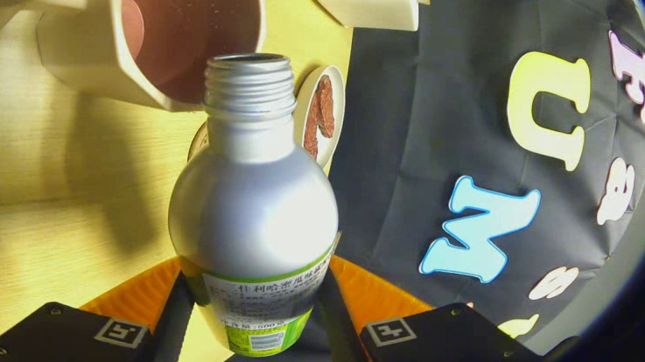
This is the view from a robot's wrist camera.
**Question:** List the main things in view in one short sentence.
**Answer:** In view are a silver bottle, a pale cup-like container, a small dish with reddish-brown pieces, a wooden surface, a black cloth with colourful letters, and the gripper's fingers.

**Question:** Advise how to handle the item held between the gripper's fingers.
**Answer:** Keep it upright and grip it gently but firmly, since its top is open and anything inside could spill.

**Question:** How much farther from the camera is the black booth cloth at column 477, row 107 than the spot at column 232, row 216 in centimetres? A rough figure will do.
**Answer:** 57 centimetres

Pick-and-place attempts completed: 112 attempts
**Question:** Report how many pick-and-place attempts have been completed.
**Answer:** 112 attempts have been completed.

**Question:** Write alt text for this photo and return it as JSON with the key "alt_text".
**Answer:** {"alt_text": "A gripper with orange and black fingers holds an uncapped silver bottle near a wooden surface and a black cloth decorated with pastel letters."}

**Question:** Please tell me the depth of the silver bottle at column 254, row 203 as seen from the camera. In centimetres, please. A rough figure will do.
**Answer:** 8 centimetres

